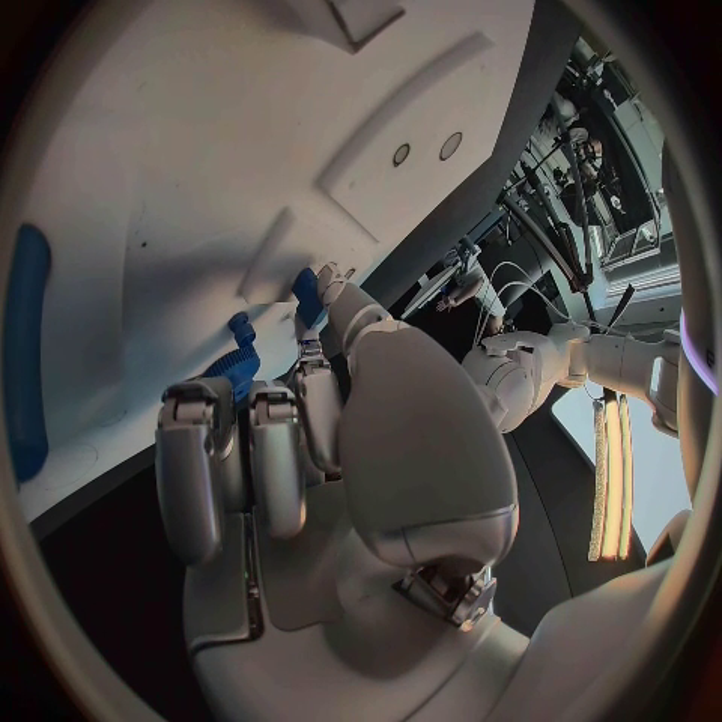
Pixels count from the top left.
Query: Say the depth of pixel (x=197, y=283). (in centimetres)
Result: 7.5 centimeters
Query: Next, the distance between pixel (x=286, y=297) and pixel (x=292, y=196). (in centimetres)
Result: 6.3 centimeters
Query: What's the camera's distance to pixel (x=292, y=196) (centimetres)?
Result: 7.9 centimeters
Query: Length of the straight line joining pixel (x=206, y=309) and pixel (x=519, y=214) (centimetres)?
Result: 69.3 centimeters
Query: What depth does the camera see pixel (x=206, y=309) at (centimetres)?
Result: 9.2 centimeters
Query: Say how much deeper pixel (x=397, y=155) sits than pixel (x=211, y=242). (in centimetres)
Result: 2.1 centimeters
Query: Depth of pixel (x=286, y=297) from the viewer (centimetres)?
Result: 13.4 centimeters
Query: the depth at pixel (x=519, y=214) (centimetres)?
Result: 39.8 centimeters
